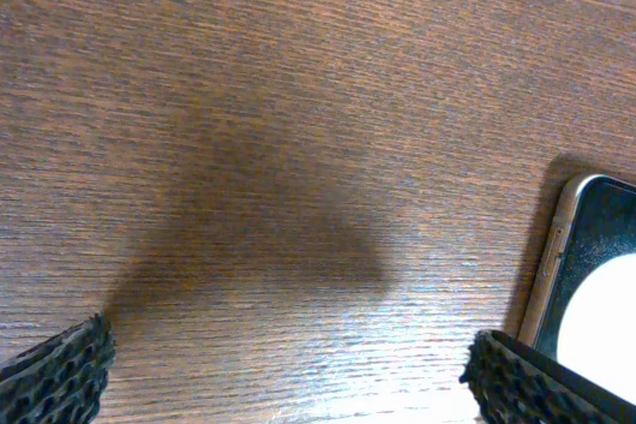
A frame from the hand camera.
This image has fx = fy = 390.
1. Compute the lateral displacement of the phone from the center of the fingertips. Measure in cm. Tell me briefly.
Maybe 10.3 cm to the right.
2. If the end effector travels 2 cm straight along where it's pointed, does it stop short of the phone?
yep
